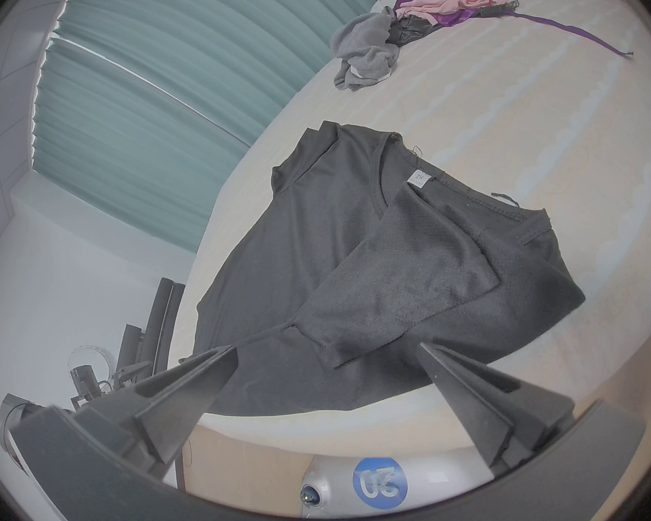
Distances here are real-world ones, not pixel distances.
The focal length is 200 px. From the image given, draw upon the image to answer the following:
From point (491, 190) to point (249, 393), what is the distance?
1.069 feet

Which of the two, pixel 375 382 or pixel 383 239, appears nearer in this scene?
pixel 375 382

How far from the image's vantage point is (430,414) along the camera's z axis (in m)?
0.097

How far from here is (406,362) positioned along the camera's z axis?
0.116 m

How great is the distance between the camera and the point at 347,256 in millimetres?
186

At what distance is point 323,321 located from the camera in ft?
0.567

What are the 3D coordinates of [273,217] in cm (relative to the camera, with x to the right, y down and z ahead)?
(-9.4, -7.8, 34.5)

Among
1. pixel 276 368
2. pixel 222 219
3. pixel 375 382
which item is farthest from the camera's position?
pixel 222 219

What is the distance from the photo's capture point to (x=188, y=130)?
1.248 meters

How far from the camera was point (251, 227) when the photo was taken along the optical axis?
40.5 cm

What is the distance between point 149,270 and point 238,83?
2.135 m

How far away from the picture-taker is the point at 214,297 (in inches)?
16.91

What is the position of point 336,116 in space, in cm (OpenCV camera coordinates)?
(2.4, -29.7, 35.2)

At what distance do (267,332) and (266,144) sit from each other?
85.3 centimetres

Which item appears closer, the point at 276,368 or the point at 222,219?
the point at 276,368

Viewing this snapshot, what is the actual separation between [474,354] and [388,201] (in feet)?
0.469

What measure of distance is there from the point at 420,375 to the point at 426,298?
4.9cm

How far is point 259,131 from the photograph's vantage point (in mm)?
1383

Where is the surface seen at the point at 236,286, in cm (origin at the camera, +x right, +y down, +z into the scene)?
(-16.6, 5.0, 35.1)

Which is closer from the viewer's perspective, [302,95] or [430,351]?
[430,351]

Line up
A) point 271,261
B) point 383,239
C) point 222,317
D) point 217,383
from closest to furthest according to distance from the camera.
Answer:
1. point 217,383
2. point 383,239
3. point 271,261
4. point 222,317

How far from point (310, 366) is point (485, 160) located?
0.763 ft

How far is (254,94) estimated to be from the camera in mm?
1145
